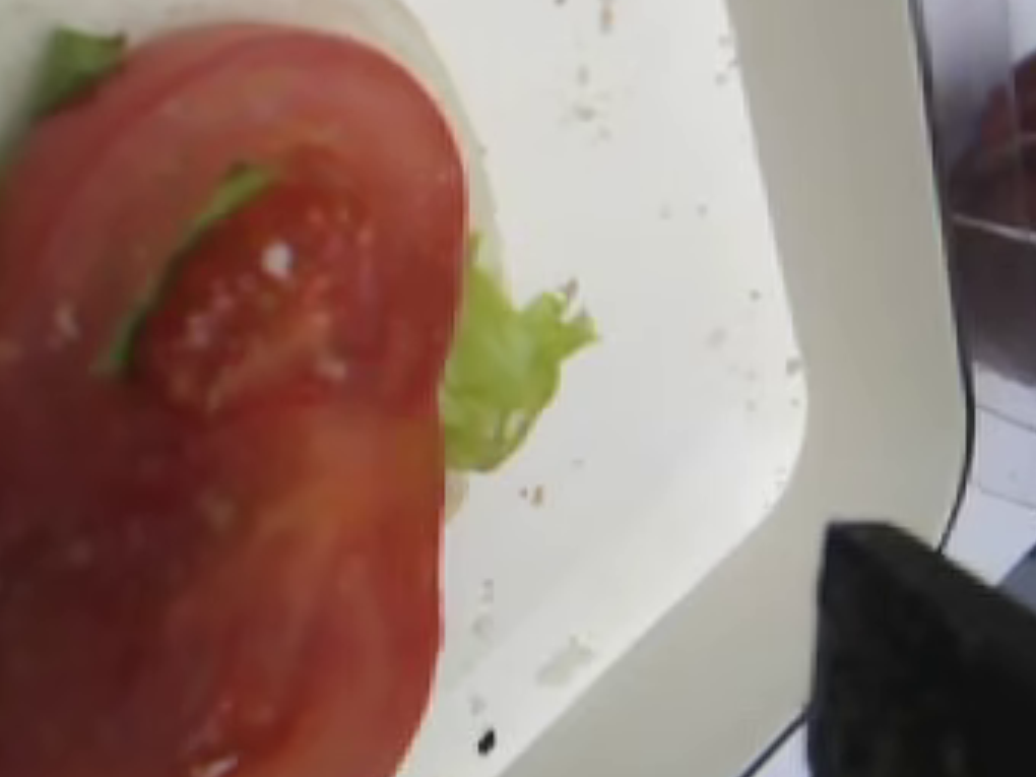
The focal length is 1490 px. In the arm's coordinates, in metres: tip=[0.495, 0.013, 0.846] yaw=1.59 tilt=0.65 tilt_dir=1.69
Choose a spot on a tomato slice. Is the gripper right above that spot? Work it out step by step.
Tomato slice: at (199, 510)
Going straight down, the gripper lands at: (187, 516)
Error right in the picture ~ 0.001 m
Error up in the picture ~ 0.000 m
Picture right, in the arm's axes = (cos(yaw), sin(yaw)) = (cos(1.59), sin(1.59)) = (-0.019, 1.000)
Picture up, in the arm's axes = (-sin(yaw), cos(yaw)) = (-1.000, -0.019)
Move = error right * picture right + error up * picture up = 0.001 * (-0.019, 1.000) + 0.000 * (-1.000, -0.019) = (0.000, 0.001) m
Goal = tip + move = (0.495, 0.013) + (0.000, 0.001) = (0.495, 0.014) m
Length of the move = sqrt(0.000**2 + 0.001**2) = 0.001 m
Lined up (within 0.02 m)? 0.001 < 0.02, so yes
